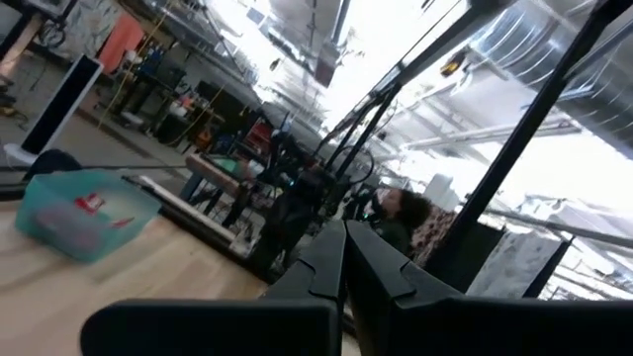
- z offset the spot at pixel (286, 17) from the spot at pixel (506, 58): 1.75 m
- camera-to-spot at pixel (491, 272) distance: 3.05 m
- depth at the spot at pixel (286, 23): 4.46 m
- more distant: the spot at pixel (507, 143) or the spot at pixel (48, 227): The spot at pixel (507, 143)
- depth to the spot at pixel (291, 76): 4.74 m
